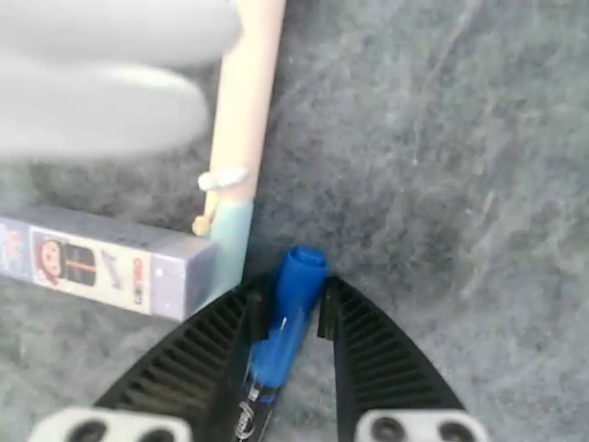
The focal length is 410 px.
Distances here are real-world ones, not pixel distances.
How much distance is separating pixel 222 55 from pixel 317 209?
1.80 inches

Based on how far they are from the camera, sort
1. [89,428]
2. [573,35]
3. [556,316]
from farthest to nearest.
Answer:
1. [556,316]
2. [573,35]
3. [89,428]

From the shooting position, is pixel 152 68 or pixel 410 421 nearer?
pixel 410 421

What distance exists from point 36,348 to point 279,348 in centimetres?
8.2

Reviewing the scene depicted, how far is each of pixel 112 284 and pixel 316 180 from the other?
5.7 centimetres

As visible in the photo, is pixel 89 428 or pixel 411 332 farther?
pixel 411 332

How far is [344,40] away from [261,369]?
0.090 m

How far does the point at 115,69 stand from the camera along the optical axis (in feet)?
0.342

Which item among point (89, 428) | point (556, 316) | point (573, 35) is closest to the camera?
point (89, 428)

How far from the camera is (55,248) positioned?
0.336 feet

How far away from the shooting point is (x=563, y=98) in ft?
0.334

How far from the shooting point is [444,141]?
0.107 metres

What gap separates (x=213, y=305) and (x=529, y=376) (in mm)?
98

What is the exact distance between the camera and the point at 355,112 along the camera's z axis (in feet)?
0.347

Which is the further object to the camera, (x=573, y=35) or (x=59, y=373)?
(x=59, y=373)

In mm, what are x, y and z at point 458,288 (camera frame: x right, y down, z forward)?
(44, 19, 119)

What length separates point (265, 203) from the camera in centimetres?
11.4

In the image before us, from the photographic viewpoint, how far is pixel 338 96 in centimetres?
10.5

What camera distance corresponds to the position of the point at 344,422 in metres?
0.084

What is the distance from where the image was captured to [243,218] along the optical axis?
109 mm

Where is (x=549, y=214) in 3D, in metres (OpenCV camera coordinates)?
(0.065, -0.002, 0.111)

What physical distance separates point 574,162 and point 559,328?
0.049 m

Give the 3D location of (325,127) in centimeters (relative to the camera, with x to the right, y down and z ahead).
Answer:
(0.6, -2.4, 10.7)
